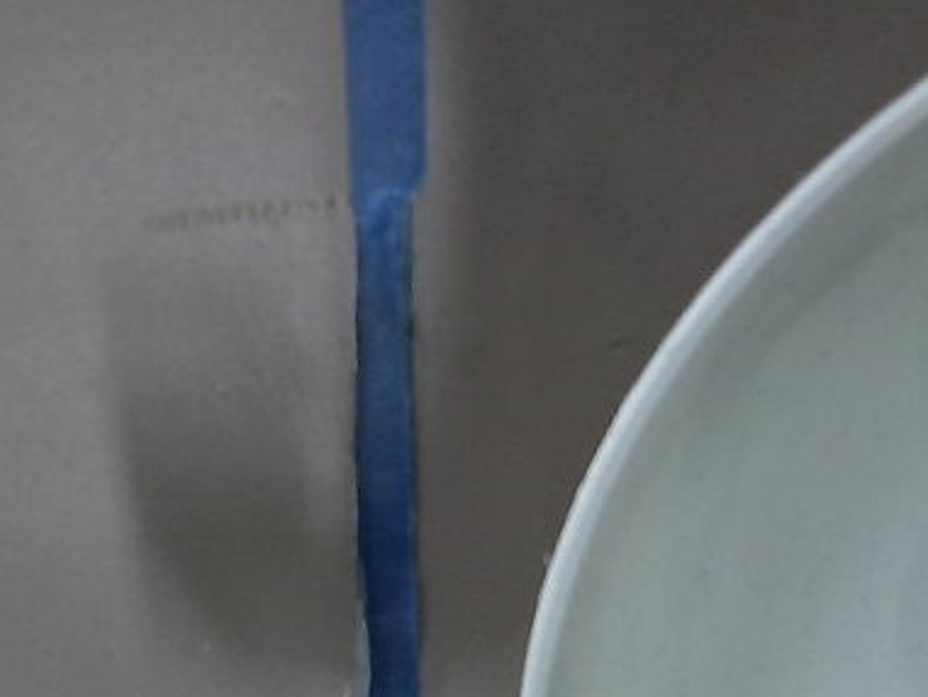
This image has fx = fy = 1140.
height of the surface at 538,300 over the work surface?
Its height is 0.0 cm.
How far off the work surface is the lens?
It's 15.4 cm up.
